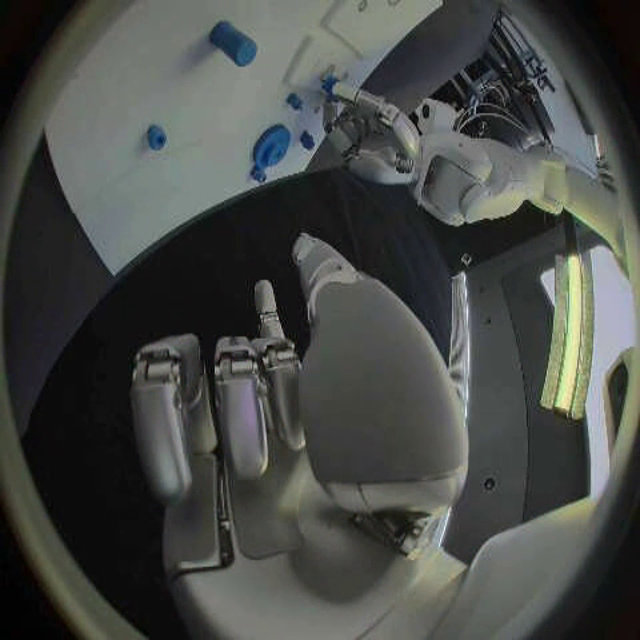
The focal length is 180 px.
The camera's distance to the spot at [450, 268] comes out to 2.13 m.
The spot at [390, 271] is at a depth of 1.14 m.
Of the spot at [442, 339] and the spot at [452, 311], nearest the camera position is the spot at [442, 339].
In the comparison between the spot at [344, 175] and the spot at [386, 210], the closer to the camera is the spot at [344, 175].
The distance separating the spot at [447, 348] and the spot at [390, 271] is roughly 1.04 m.
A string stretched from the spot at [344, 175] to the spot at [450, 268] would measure 2.04 m.
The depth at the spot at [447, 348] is 1.52 m.
